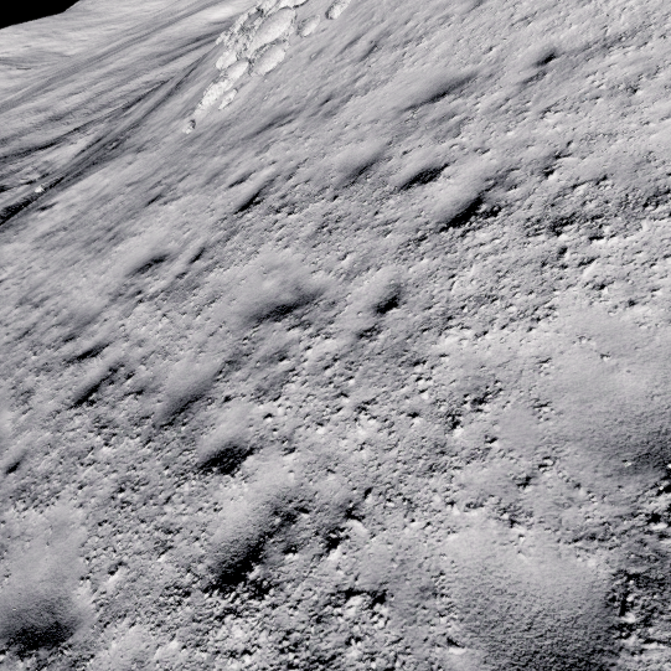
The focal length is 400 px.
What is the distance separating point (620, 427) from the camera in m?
2.71

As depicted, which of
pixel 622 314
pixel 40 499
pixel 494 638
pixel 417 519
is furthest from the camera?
pixel 40 499

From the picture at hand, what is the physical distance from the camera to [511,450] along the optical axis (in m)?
2.91

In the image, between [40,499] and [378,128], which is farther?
[378,128]

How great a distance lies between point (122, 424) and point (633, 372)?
5.47 m

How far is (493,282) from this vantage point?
3.80 metres

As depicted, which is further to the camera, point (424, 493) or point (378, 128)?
point (378, 128)

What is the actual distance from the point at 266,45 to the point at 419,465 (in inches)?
509

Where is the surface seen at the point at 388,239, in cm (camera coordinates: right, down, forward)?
(63, -114, 482)

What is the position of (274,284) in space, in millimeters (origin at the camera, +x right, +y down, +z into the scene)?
(-833, -686, 5380)

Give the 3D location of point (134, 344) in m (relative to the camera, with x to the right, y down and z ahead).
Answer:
(-3.21, 0.14, 6.21)

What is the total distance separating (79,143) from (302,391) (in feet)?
116

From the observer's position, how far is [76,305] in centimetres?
820

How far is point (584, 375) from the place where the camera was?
3.00 metres

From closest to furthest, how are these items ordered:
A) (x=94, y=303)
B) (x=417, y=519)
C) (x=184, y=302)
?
(x=417, y=519), (x=184, y=302), (x=94, y=303)

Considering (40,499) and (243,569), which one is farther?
(40,499)

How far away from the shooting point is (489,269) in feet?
12.8

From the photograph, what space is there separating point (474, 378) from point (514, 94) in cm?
418

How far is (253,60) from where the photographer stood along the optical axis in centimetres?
1167

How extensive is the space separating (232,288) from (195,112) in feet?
32.9

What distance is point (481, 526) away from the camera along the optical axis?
271 cm

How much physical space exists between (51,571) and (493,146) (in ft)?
22.8

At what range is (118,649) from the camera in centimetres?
329
